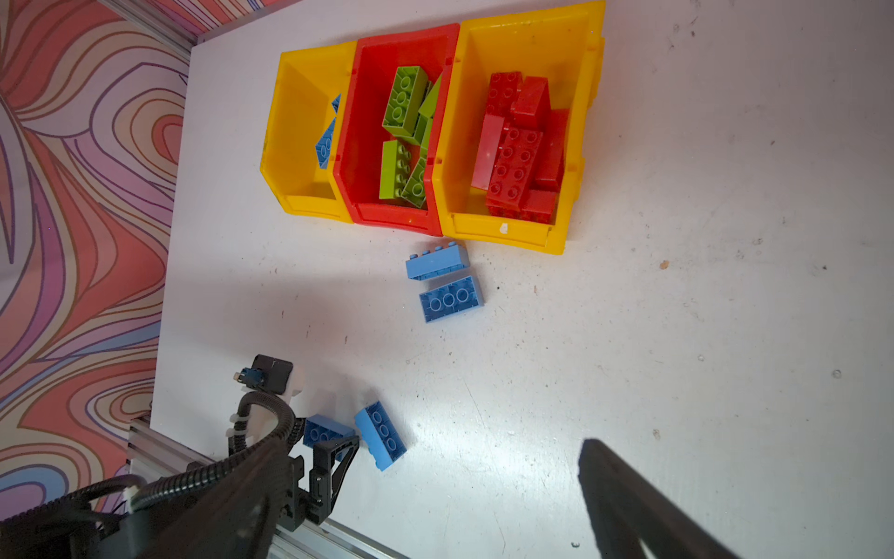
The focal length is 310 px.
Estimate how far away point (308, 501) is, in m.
0.308
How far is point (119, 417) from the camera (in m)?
0.607
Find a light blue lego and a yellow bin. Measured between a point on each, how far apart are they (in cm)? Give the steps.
Light blue lego: at (454, 297), depth ≈ 33.4 cm
Yellow bin: at (551, 43), depth ≈ 27.6 cm
Difference across the image ≈ 22.8 cm
Depth difference = 33.4 - 27.6 = 5.8 cm
Distance = √(difference across the image² + depth difference²) = √(22.8² + 5.8²) = 23.5 cm
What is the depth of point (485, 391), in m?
0.332
